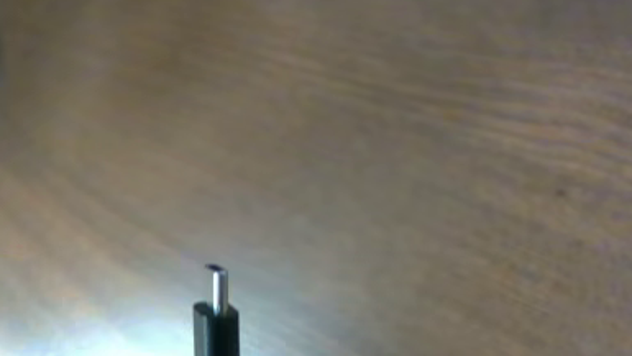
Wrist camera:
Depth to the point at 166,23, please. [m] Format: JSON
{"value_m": 0.461}
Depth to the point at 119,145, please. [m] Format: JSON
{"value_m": 0.464}
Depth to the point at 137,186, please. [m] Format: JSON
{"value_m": 0.435}
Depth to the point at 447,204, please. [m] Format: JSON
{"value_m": 0.287}
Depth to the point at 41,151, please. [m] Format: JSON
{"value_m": 0.543}
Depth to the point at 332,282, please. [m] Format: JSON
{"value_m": 0.312}
